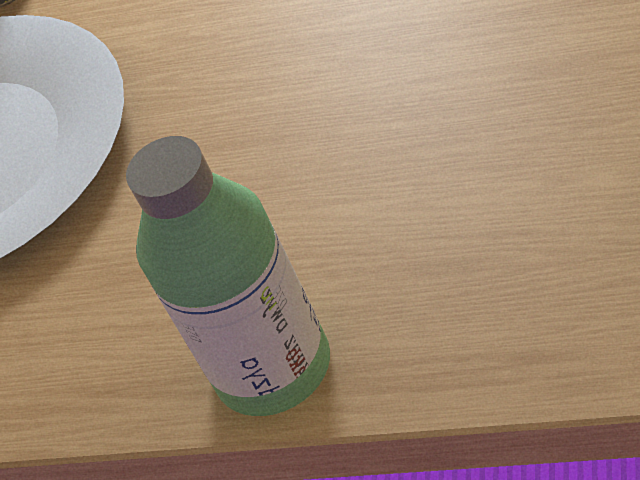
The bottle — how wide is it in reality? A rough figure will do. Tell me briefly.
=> The bottle is roughly 52 millimetres across.
